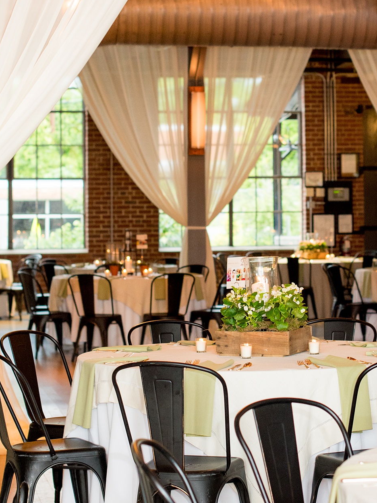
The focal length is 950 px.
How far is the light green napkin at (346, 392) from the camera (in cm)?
430.5
